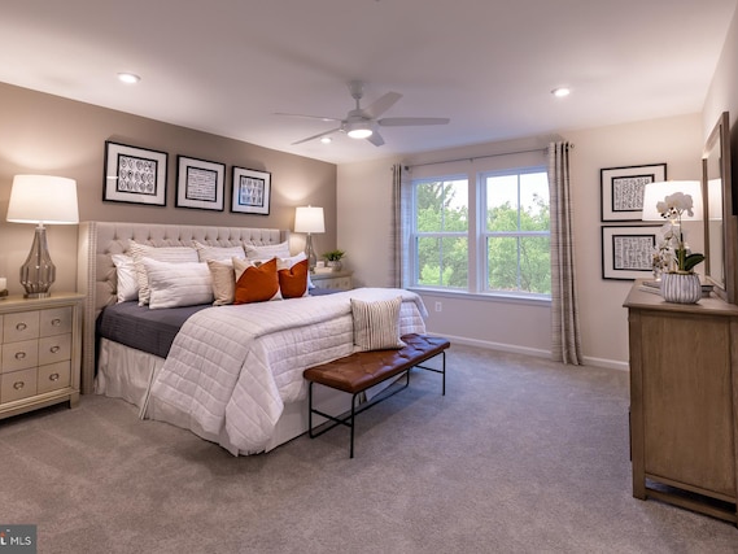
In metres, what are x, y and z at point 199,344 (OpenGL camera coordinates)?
(-1.05, -0.42, -2.46)

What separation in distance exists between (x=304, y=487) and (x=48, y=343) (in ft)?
7.37

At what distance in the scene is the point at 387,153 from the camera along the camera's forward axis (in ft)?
17.8

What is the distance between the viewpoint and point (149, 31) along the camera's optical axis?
232cm

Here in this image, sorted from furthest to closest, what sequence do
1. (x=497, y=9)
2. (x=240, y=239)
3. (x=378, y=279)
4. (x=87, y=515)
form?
1. (x=378, y=279)
2. (x=240, y=239)
3. (x=497, y=9)
4. (x=87, y=515)

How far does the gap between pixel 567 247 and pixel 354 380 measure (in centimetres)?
305

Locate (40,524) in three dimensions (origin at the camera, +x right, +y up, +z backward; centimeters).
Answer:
(-143, -108, -172)

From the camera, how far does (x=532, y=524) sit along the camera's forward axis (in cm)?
179

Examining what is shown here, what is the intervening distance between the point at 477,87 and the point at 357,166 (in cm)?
287

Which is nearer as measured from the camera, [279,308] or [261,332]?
[261,332]

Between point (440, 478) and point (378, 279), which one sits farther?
point (378, 279)

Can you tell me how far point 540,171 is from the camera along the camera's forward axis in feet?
15.2

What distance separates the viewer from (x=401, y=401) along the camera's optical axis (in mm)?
3216

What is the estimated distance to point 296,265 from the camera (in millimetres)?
3703

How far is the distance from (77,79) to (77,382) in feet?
7.48

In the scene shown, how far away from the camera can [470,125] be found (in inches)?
162

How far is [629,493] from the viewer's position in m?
2.03

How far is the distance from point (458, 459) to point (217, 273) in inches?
89.8

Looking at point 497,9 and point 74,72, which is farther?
point 74,72

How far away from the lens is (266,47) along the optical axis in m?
2.52

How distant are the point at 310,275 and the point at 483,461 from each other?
314cm

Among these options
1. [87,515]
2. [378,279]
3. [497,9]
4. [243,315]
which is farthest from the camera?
[378,279]

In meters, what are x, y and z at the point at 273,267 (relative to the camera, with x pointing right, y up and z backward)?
(-0.83, 0.08, -3.44)
